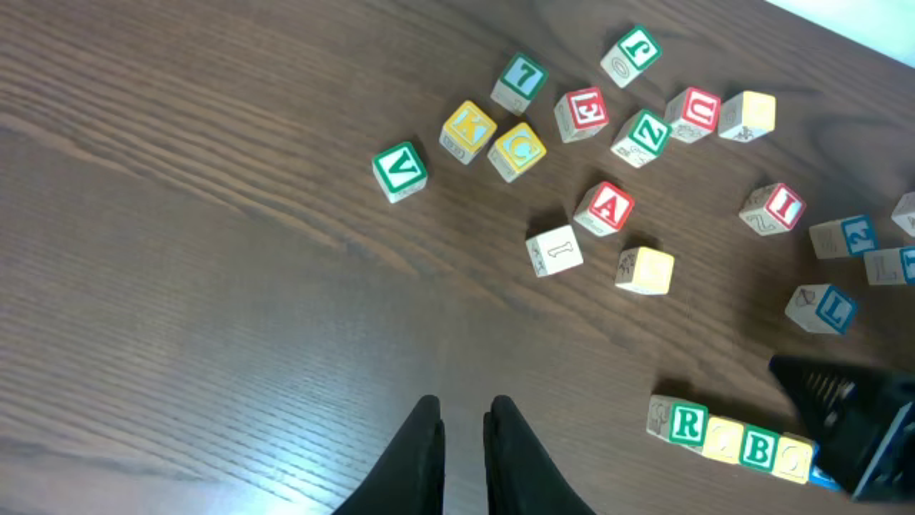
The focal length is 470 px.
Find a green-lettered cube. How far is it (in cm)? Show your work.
Location: (398, 169)
Edges: (389, 150), (410, 194)
Apparent size = √((410 − 389)² + (194 − 150)²) = 49 px
Physical size ≈ 3.4 cm
Distance from the camera = focal length × physical size / apparent size = 470 × 3.4 / 49 = 32.6 cm
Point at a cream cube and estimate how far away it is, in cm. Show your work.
Location: (554, 251)
Edges: (532, 259), (576, 243)
Apparent size = √((576 − 532)² + (259 − 243)²) = 47 px
Physical size ≈ 3.5 cm
Distance from the camera = focal length × physical size / apparent size = 470 × 3.5 / 47 = 35.0 cm
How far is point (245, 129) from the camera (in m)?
0.348
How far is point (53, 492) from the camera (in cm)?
30.4
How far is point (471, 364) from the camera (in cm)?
35.5
